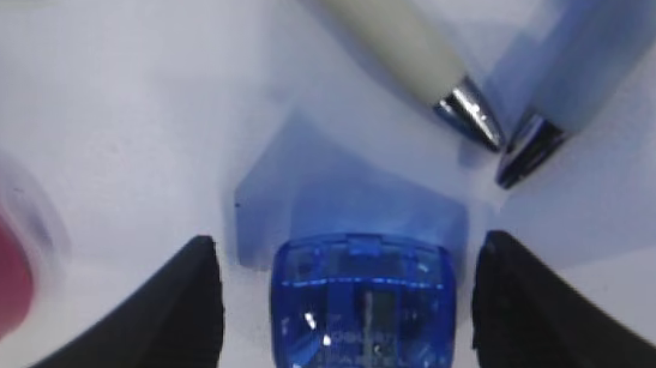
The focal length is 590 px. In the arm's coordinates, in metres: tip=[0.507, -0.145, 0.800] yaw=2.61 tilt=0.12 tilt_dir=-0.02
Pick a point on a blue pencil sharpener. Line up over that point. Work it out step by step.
Blue pencil sharpener: pixel (363, 324)
Spot straight below the gripper: (343, 250)
Error right in the image ≈ 0.005 m
Error up in the image ≈ -0.008 m
Image right, in the arm's axes = (cos(yaw), sin(yaw)) = (cos(2.61), sin(2.61)) = (-0.862, 0.507)
Image up, in the arm's axes = (-sin(yaw), cos(yaw)) = (-0.507, -0.862)
Move = error right * image right + error up * image up = 0.005 * (-0.862, 0.507) + (-0.008) * (-0.507, -0.862) = (0.000, 0.009) m
Goal = tip + move = (0.507, -0.145) + (0.000, 0.009) = (0.507, -0.136) m
Length of the move = sqrt(0.000^2 + 0.009^2) = 0.009 m
Already lined up (within 0.02 m)? 0.009 < 0.02, so yes
